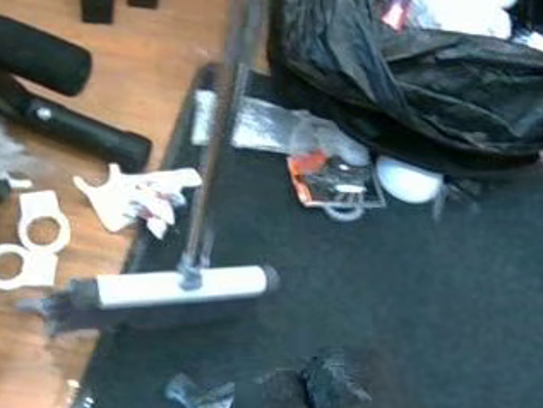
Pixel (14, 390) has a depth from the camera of 29 inches.
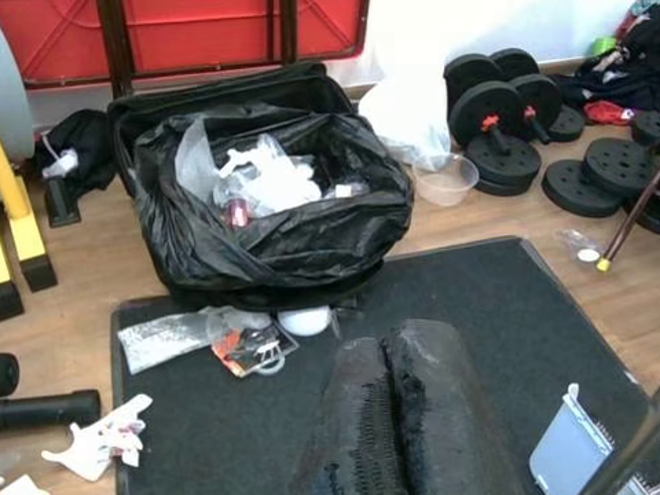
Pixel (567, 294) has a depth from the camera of 44 inches.
